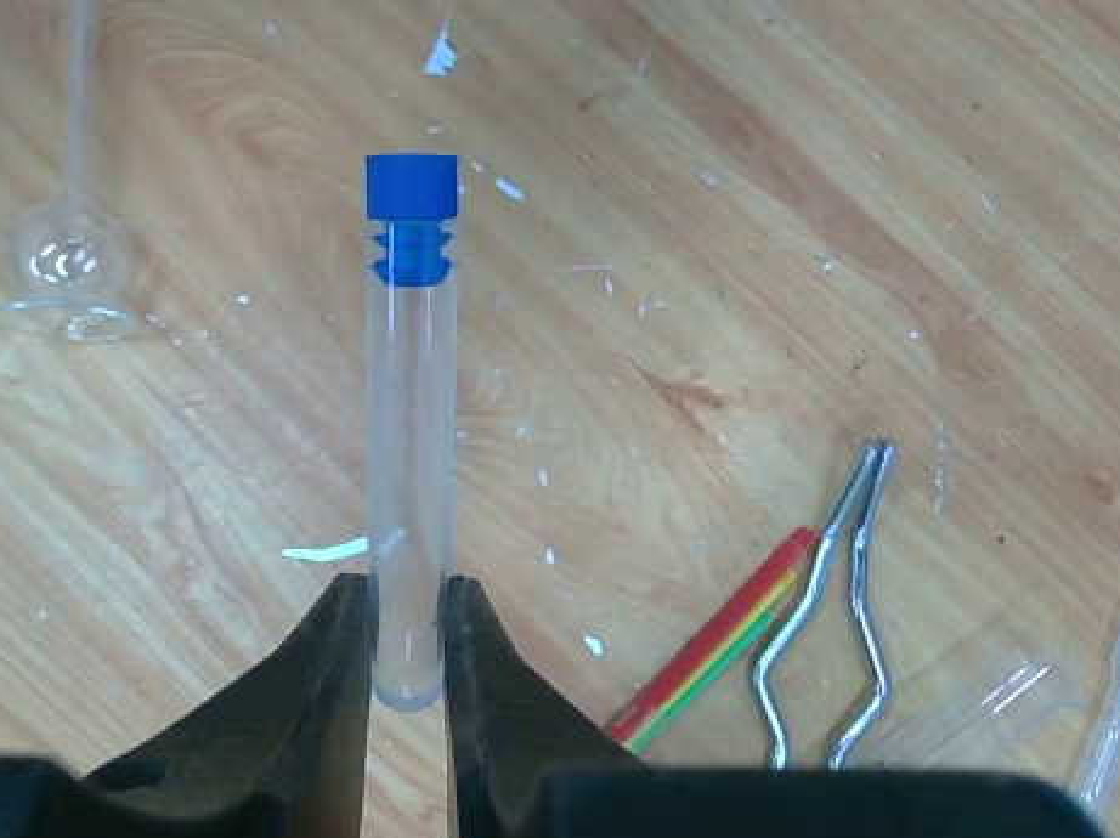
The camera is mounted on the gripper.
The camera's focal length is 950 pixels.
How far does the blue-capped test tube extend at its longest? 0.086 meters
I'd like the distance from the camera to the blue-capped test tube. 0.124 meters
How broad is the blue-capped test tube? 0.013 meters
